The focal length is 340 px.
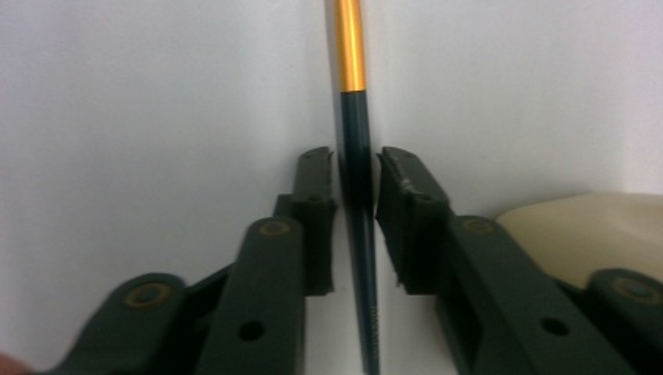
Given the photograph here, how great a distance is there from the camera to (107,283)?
0.102 meters

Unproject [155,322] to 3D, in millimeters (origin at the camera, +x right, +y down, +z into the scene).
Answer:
(-27, 21, 51)

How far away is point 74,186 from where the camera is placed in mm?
93

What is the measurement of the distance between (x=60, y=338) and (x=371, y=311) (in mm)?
98

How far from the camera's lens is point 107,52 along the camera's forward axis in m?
0.087

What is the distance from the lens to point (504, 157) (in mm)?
119

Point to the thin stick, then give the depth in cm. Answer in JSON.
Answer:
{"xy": [355, 117], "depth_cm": 9.9}

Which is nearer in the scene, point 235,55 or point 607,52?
point 235,55

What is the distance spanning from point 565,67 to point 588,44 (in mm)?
11

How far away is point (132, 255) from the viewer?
0.101 meters

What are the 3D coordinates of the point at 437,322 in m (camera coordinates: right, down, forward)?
(0.042, 0.053, 0.133)

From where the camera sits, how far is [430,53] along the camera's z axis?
0.341 ft

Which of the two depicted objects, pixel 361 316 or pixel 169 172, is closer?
pixel 169 172

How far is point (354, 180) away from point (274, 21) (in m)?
0.049

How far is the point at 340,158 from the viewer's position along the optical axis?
9.9 centimetres

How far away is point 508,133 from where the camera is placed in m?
0.117

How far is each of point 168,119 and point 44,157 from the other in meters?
0.033
